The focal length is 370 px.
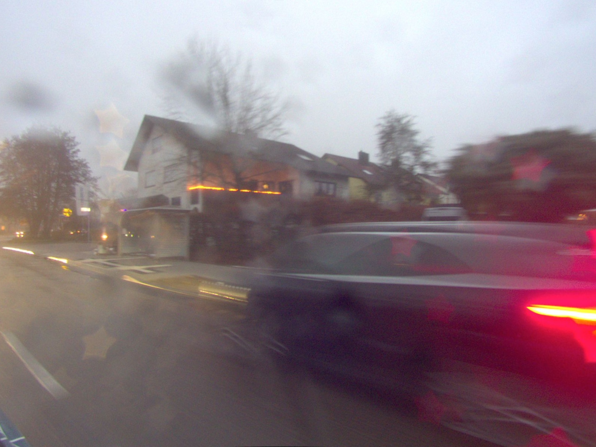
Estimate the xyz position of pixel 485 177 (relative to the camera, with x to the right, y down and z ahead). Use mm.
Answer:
(4786, -1153, 9735)

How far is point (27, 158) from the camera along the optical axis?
160ft

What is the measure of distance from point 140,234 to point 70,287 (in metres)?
15.1

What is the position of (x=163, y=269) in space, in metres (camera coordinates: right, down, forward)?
(-5.00, 1.66, 13.63)

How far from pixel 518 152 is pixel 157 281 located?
1071 cm

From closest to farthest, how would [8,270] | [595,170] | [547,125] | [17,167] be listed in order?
[595,170], [547,125], [8,270], [17,167]

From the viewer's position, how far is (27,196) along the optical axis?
4879cm

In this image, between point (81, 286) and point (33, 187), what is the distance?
149ft

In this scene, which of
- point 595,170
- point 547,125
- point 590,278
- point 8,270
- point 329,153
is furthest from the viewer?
point 329,153

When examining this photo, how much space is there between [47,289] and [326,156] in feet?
125

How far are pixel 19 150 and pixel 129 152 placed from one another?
2424 centimetres

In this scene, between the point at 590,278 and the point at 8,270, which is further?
the point at 8,270

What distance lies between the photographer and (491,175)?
32.0ft

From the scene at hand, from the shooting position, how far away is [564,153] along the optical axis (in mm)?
9697

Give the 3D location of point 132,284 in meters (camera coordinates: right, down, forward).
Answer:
(-4.97, 1.77, 10.94)

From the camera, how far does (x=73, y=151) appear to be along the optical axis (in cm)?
5185

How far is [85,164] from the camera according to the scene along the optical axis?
180 feet

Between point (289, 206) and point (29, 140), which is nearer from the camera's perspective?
point (289, 206)

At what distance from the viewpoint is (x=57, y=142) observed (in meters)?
48.9

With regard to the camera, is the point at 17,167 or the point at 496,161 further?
the point at 17,167

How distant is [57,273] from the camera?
523 inches

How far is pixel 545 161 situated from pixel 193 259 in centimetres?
1456

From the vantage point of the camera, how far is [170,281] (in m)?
10.9
